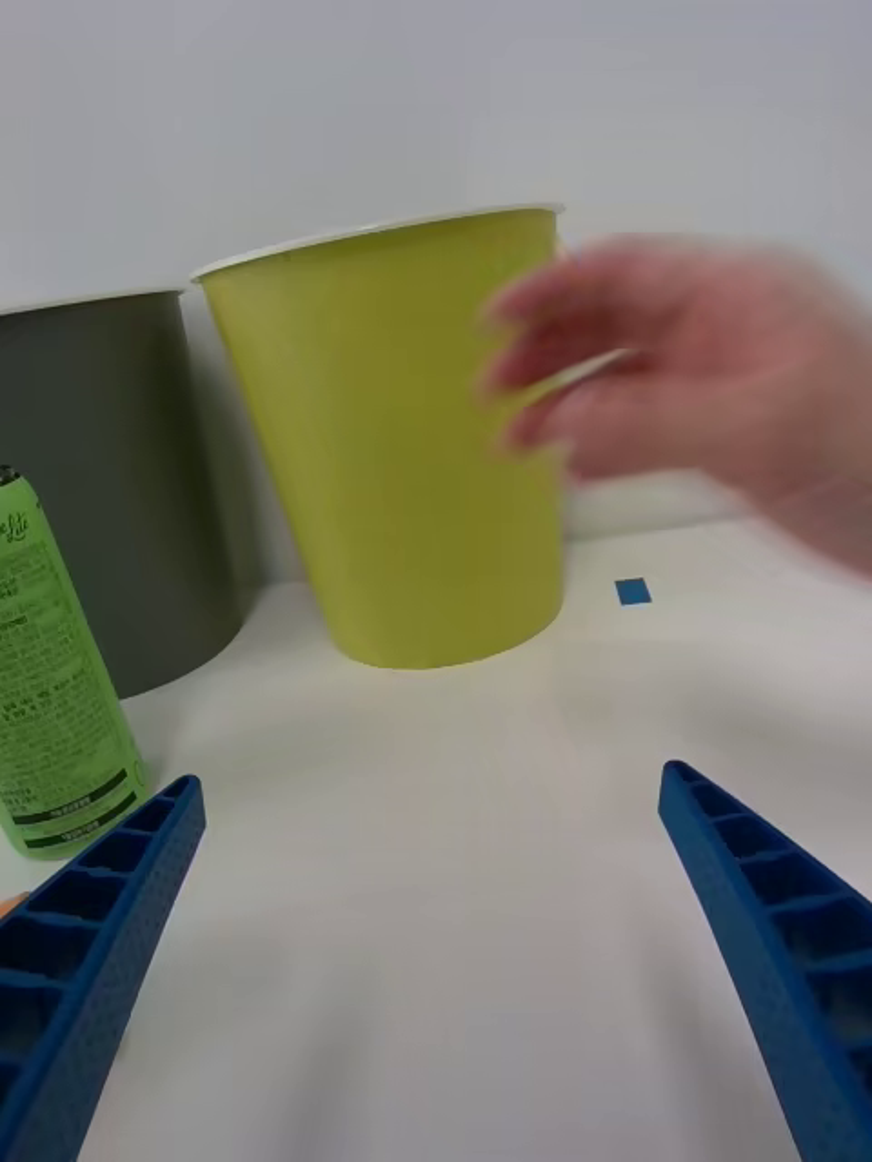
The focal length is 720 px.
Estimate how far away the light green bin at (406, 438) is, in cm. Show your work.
True size ≈ 23.0 cm
Opposite edges: (372, 229), (434, 666)
Apparent size = sqrt((434 - 372)^2 + (666 - 229)^2) = 441 px
Depth = focal length * true size / apparent size = 720 * 23.0 / 441 = 37.6 cm
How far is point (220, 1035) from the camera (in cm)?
22.3
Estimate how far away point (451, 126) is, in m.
0.458
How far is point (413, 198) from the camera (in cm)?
47.7
